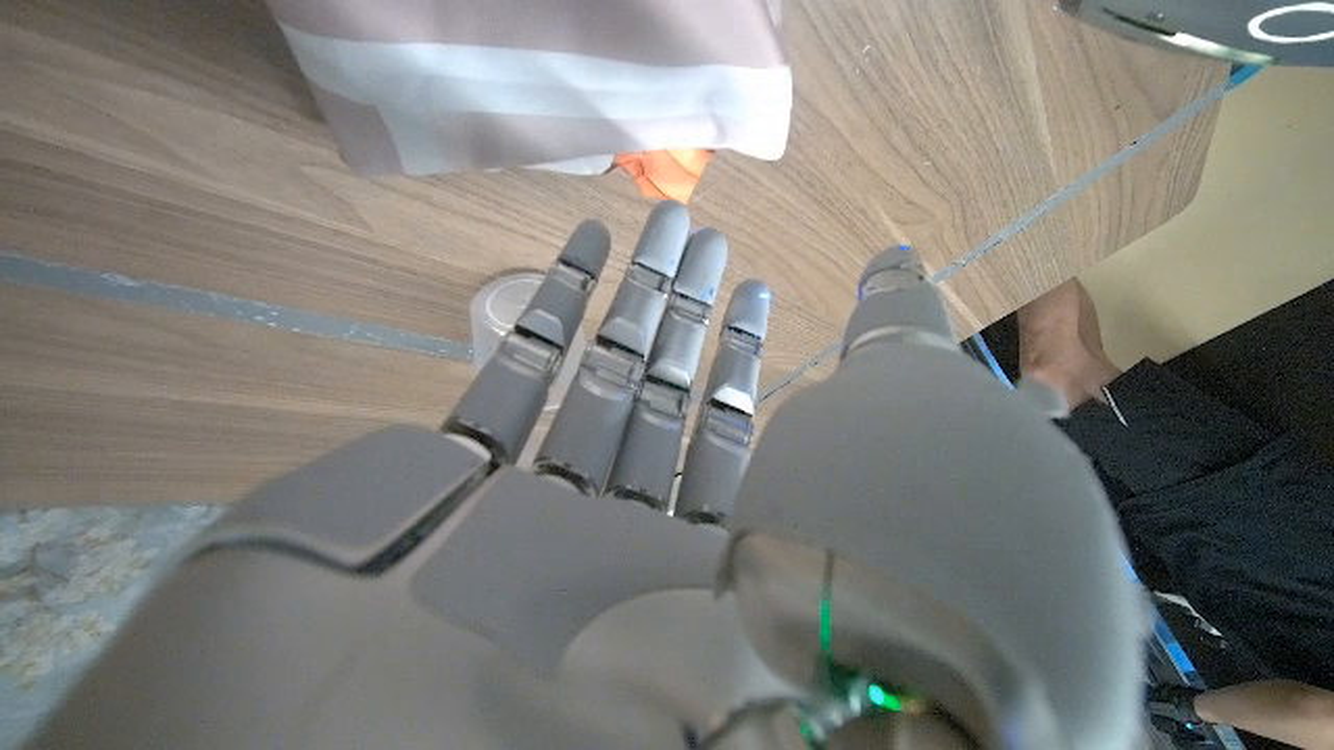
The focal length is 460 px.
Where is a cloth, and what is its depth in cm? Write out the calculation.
Location: (580, 103)
Endpoints: (311, 87), (791, 87)
Span in pixels = 791 - 311 = 480 px
Real span ~ 17.1 cm
Depth = focal length * real span / span in pixels = 460 * 17.1 / 480 = 16.4 cm
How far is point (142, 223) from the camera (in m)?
0.20
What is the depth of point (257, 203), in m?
0.21
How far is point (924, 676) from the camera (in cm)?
4.6
